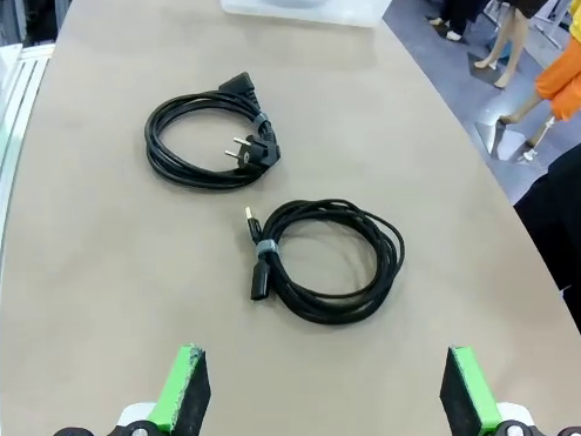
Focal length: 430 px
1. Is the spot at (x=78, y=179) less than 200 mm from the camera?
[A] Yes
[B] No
B
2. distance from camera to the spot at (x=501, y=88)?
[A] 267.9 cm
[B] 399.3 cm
A
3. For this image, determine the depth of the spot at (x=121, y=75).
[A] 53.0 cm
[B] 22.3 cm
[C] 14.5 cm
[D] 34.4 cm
A
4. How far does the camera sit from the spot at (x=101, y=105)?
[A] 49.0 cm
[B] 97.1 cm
A
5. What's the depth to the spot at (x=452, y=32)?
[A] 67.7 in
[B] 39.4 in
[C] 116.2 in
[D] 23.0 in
C
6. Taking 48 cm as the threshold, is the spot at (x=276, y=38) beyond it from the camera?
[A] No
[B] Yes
B
